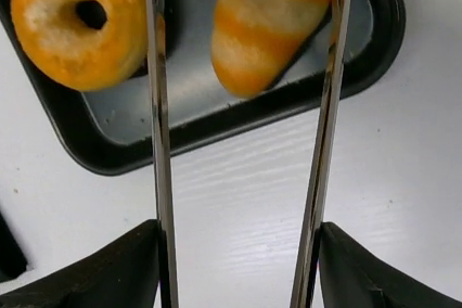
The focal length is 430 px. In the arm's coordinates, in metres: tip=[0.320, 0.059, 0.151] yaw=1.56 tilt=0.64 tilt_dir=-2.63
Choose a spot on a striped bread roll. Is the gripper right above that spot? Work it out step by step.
Striped bread roll: pixel (268, 6)
Where the gripper would land: (320, 144)
Gap right in the image: about -0.023 m
Gap up in the image: about 0.079 m
Image right, in the arm's axes = (cos(yaw), sin(yaw)) = (cos(1.56), sin(1.56)) = (0.011, 1.000)
Image up, in the arm's axes = (-sin(yaw), cos(yaw)) = (-1.000, 0.011)
Move = gap right * image right + gap up * image up = -0.023 * (0.011, 1.000) + 0.079 * (-1.000, 0.011) = (-0.079, -0.022) m
Target = tip + move = (0.320, 0.059) + (-0.079, -0.022) = (0.241, 0.037) m
Distance to move = sqrt((-0.079)^2 + (-0.022)^2) = 0.082 m
Lined up (within 0.02 m)? 0.082 >= 0.02, so no
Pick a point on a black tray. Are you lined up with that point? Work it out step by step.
Black tray: pixel (176, 125)
Where the gripper would land: (320, 144)
Gap right in the image: about -0.100 m
Gap up in the image: about 0.005 m
Image right, in the arm's axes = (cos(yaw), sin(yaw)) = (cos(1.56), sin(1.56)) = (0.011, 1.000)
Image up, in the arm's axes = (-sin(yaw), cos(yaw)) = (-1.000, 0.011)
Move = gap right * image right + gap up * image up = -0.100 * (0.011, 1.000) + 0.005 * (-1.000, 0.011) = (-0.006, -0.100) m
Target = tip + move = (0.320, 0.059) + (-0.006, -0.100) = (0.314, -0.041) m
Distance to move = sqrt((-0.006)^2 + (-0.100)^2) = 0.100 m
Lined up (within 0.02 m)? 0.100 >= 0.02, so no
